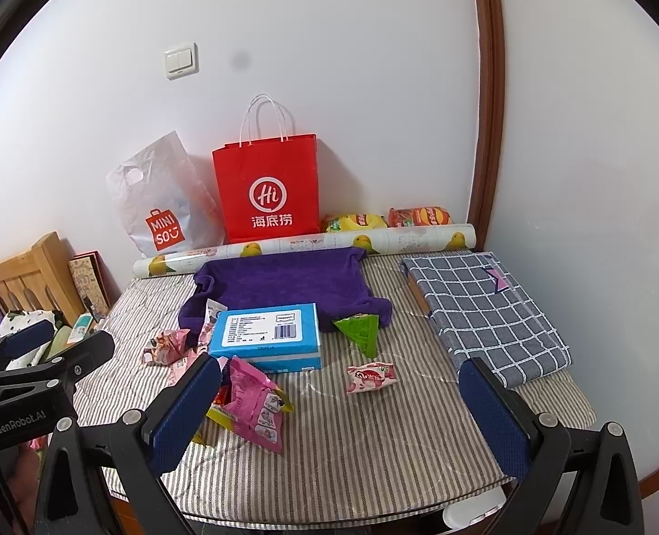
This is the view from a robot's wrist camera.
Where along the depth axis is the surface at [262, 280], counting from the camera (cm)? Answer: 58.5 cm
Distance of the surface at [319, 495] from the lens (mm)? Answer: 233 mm
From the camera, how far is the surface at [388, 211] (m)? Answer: 0.774 m
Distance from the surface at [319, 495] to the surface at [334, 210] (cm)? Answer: 66.6 cm
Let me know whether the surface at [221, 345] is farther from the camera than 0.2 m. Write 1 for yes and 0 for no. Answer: 1
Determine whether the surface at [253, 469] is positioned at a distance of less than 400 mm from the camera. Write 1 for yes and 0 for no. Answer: 1
